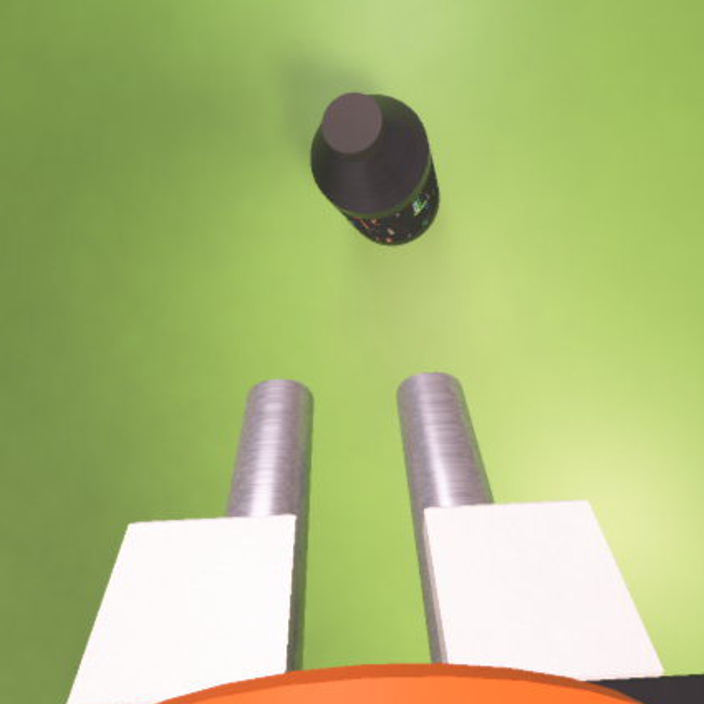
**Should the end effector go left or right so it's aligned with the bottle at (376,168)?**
Right.

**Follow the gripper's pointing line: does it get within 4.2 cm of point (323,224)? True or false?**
False.

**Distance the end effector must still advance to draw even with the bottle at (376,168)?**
About 193 mm.

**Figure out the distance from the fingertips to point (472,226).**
About 298 mm.

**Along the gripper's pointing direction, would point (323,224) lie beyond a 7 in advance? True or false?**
True.

